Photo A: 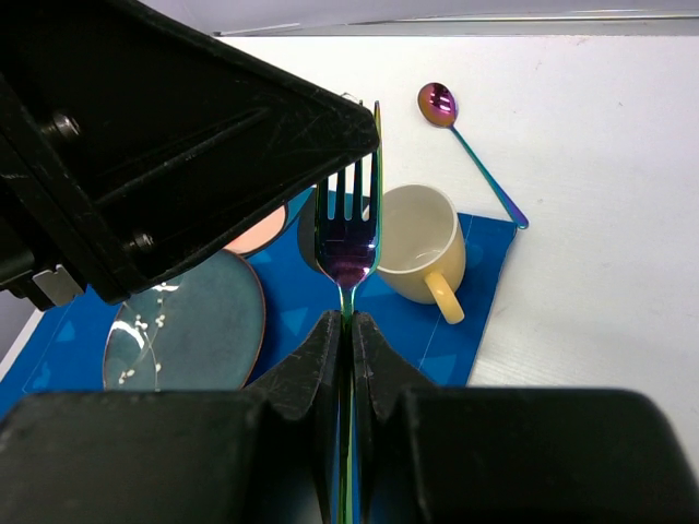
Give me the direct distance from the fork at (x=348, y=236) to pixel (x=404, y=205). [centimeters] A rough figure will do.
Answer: 23cm
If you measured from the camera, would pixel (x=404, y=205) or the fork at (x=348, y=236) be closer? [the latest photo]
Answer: The fork at (x=348, y=236)
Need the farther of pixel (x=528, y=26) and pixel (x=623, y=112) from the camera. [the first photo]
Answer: Pixel (x=528, y=26)
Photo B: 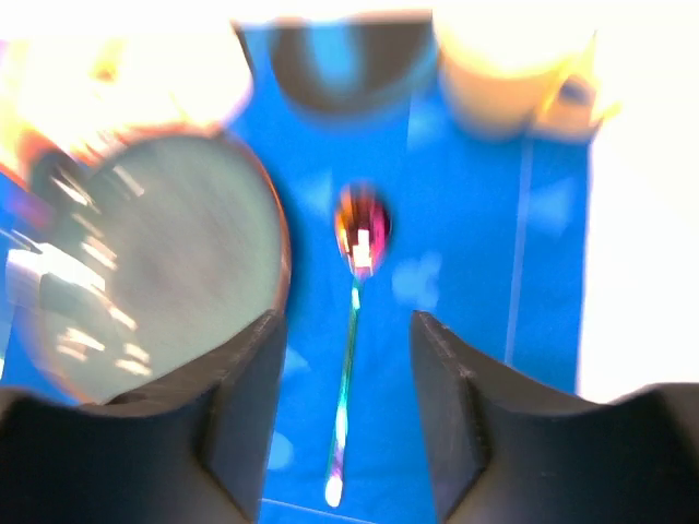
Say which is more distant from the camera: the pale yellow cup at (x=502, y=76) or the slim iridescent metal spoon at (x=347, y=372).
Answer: The slim iridescent metal spoon
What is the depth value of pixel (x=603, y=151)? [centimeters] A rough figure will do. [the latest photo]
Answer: 27cm
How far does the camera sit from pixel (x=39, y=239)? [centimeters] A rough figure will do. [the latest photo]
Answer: 32cm
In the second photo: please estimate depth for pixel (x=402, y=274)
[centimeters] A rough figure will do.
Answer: 28cm
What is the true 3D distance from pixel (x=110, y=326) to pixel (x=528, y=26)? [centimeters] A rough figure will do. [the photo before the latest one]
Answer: 64cm
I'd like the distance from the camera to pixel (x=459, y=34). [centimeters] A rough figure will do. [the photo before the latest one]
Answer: 55cm
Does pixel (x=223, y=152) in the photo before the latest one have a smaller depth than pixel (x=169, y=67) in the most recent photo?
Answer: Yes
